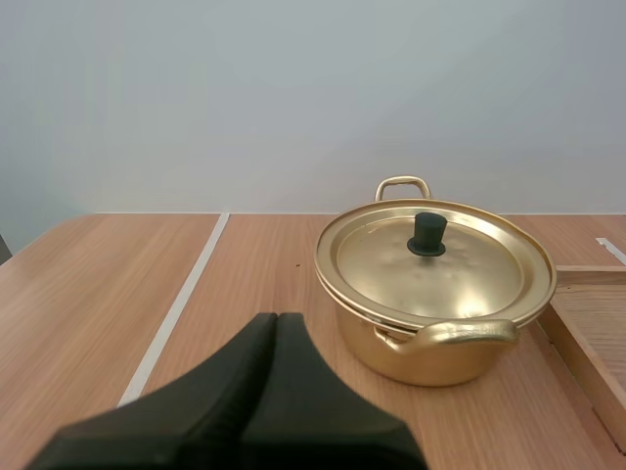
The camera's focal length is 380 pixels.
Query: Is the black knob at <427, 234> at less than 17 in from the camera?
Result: Yes.
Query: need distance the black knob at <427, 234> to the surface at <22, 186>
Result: Roughly 20.6 in.
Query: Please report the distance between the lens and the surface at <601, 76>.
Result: Roughly 15.9 in.
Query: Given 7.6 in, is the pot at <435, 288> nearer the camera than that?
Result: No.
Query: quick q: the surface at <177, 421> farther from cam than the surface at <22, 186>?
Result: No.
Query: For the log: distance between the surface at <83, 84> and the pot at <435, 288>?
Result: Roughly 17.2 in.
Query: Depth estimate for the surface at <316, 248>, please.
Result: Roughly 11.4 in.
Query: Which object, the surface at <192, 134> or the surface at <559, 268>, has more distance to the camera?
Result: The surface at <192, 134>.
